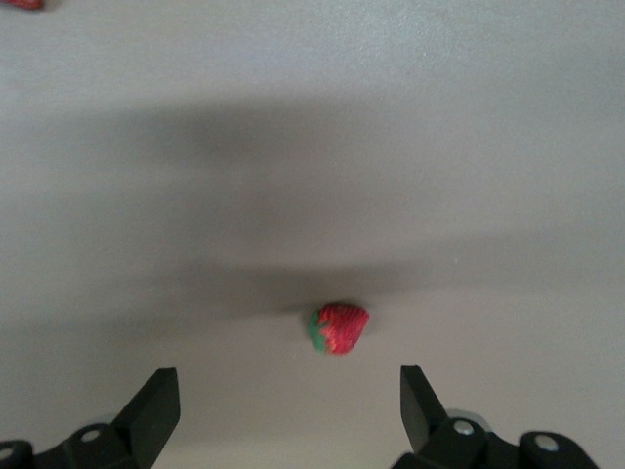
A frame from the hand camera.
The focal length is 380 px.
Can you see whether the spot at pixel [357, 245] or the spot at pixel [98, 430] is farther from the camera? -> the spot at pixel [357, 245]
Quick one: the spot at pixel [594, 67] nearer the lens than the spot at pixel [465, 245]? -> yes
What's the spatial distance between the spot at pixel [558, 73] and the spot at pixel [416, 416], in centimeters? -> approximately 17.8 centimeters
What's the distance from my viewpoint to the spot at pixel [416, 416], in centimeters? -> approximately 12.3 centimeters
What's the range from the camera to the spot at pixel [442, 135], in centimeters? -> approximately 20.3 centimeters
What's the distance to the spot at pixel [558, 73] from the camera position, in centimeters? -> approximately 18.8 centimeters
Length of the straight line joining the spot at pixel [442, 135] and the spot at pixel [594, 67], in centimeters? -> approximately 7.8 centimeters
